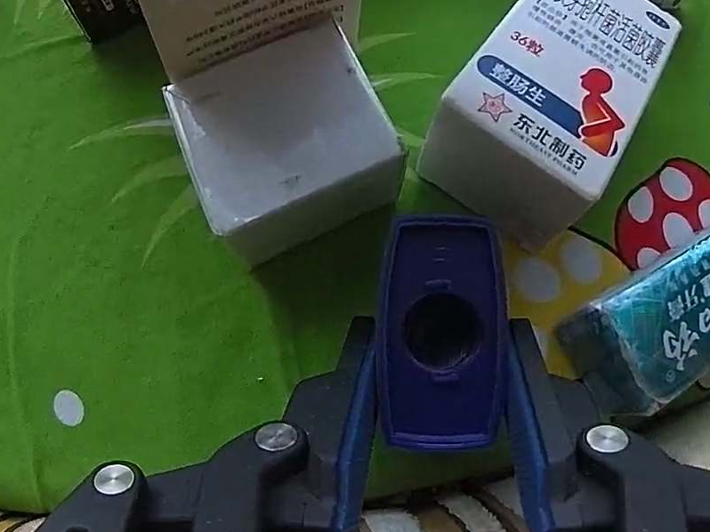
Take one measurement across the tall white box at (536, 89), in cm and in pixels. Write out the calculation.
Actual size ≈ 4.0 cm
Edge pixels: (478, 51), (624, 148)
Apparent size = sqrt((624 - 478)^2 + (148 - 51)^2) = 175 px
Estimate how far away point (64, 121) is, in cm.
13.9
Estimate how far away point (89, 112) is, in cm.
14.1
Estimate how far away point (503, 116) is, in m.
0.115
